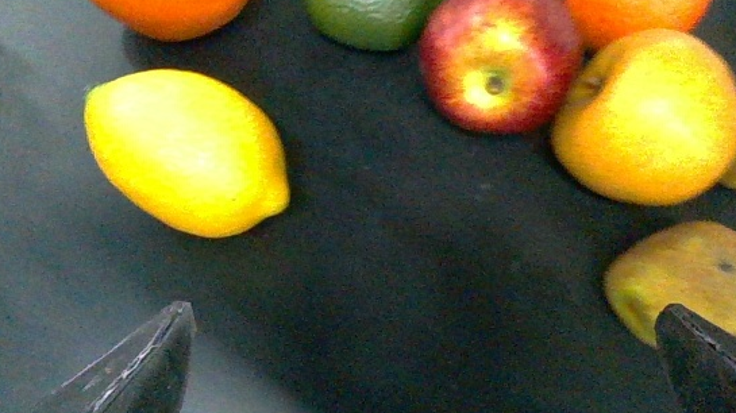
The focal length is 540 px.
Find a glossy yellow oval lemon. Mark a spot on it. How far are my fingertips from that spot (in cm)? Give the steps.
Where the fingertips would meet: at (418, 323), depth ≈ 10.0 cm
Glossy yellow oval lemon: at (189, 151), depth ≈ 20.4 cm
Ahead = object depth - fingertip depth = 20.4 - 10.0 = 10.4 cm
Right of the fingertips ≈ -7.9 cm
Down from the fingertips ≈ -4.2 cm
Total distance = √(ahead² + right² + down²) = √(10.4² + (-7.9)² + (-4.2)²) = 13.7 cm
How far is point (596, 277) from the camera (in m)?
0.255
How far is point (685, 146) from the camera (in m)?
0.228
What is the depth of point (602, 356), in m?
0.237
